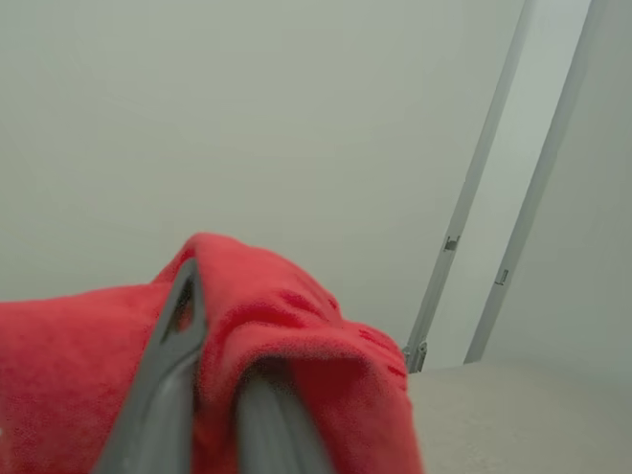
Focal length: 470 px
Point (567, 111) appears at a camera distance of 43.4 in.
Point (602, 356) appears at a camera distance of 39.9 in.
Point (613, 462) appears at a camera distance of 21.7 in.
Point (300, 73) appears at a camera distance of 28.6 in.
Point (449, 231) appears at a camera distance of 47.8 in.
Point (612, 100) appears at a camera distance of 41.1 in.
